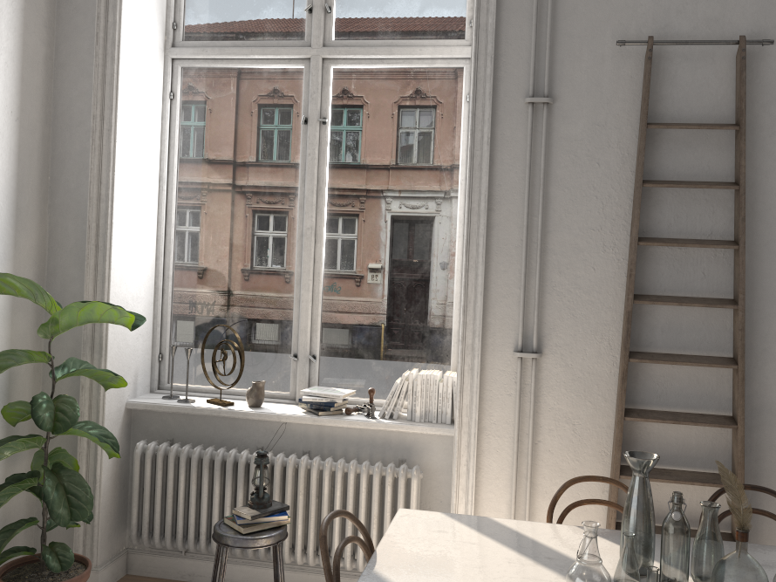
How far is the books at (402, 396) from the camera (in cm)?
401.7
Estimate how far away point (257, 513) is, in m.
3.55
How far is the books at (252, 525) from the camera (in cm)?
355.9
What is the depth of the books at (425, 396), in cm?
399.6
